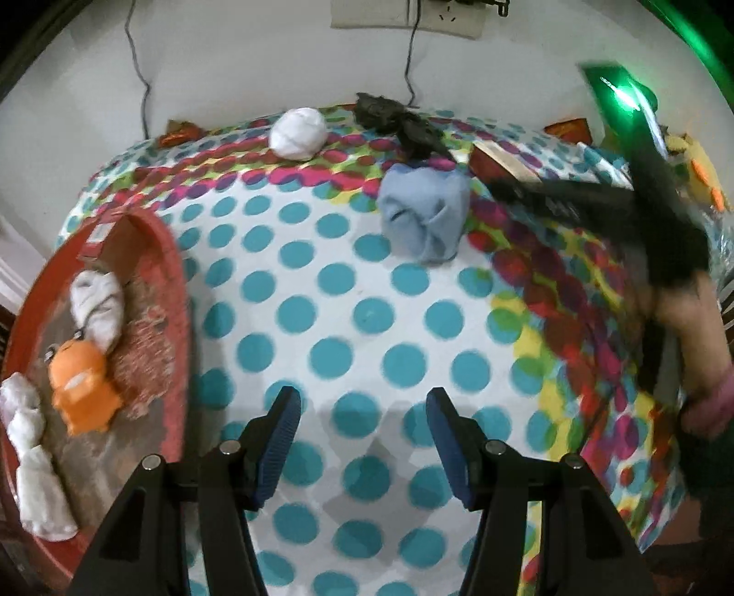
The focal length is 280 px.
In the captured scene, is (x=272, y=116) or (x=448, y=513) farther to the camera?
(x=272, y=116)

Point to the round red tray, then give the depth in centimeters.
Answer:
[177,294], 12.5 centimeters

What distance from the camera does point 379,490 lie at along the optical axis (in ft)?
0.391

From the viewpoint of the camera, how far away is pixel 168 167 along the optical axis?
0.809 ft

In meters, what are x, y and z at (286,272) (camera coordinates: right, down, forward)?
(-0.049, -0.028, 0.174)

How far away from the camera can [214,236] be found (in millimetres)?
190

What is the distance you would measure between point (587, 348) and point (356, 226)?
0.184 m

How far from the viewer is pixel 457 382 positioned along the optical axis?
0.142 metres

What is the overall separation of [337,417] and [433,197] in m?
0.123

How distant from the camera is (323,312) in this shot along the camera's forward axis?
162 mm

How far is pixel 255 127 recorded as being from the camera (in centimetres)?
26.8

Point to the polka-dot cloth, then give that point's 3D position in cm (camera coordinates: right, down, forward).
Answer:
(367, 317), at (0.3, 0.0, 16.0)

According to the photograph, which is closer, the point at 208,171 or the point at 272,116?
the point at 208,171

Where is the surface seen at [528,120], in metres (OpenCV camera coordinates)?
(0.233, -0.275, 0.271)

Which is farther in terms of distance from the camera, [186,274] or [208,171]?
[208,171]

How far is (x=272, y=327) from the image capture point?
0.518ft

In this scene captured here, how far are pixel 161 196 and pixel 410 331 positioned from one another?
0.283m

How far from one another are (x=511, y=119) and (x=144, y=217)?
43.7cm

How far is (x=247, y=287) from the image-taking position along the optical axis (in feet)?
0.557
